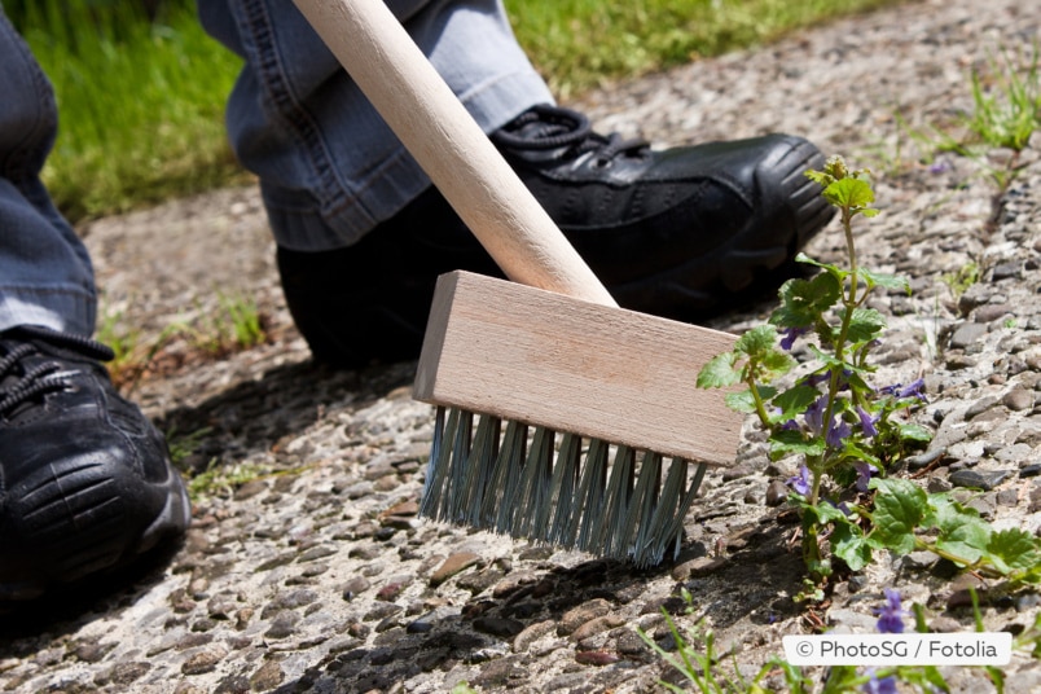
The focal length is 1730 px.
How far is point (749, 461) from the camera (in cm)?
85.6
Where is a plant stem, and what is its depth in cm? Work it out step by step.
Pixel: (844, 319)
Edges: (813, 500), (852, 212)
Apparent size = sqrt((852 - 813)^2 + (500 - 212)^2) = 291 px
Physical size ≈ 12.3 cm
Depth = focal length * physical size / apparent size = 1730 * 12.3 / 291 = 73.1 cm
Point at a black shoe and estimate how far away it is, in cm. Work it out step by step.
Pixel: (601, 211)
Edges: (286, 293), (815, 188)
Apparent size = sqrt((815 - 286)^2 + (293 - 188)^2) = 539 px
Physical size ≈ 31.5 cm
Depth = focal length * physical size / apparent size = 1730 * 31.5 / 539 = 101.1 cm
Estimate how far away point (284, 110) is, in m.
1.030
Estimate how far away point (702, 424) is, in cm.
76.9
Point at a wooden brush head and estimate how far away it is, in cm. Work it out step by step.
Pixel: (576, 368)
Edges: (429, 329), (742, 414)
Apparent size = sqrt((742 - 429)^2 + (414 - 329)^2) = 324 px
Physical size ≈ 14.6 cm
Depth = focal length * physical size / apparent size = 1730 * 14.6 / 324 = 78.0 cm
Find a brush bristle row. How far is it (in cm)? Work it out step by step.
Pixel: (557, 487)
Edges: (430, 461), (684, 515)
Apparent size = sqrt((684 - 430)^2 + (515 - 461)^2) = 260 px
Physical size ≈ 12.0 cm
Depth = focal length * physical size / apparent size = 1730 * 12.0 / 260 = 79.8 cm
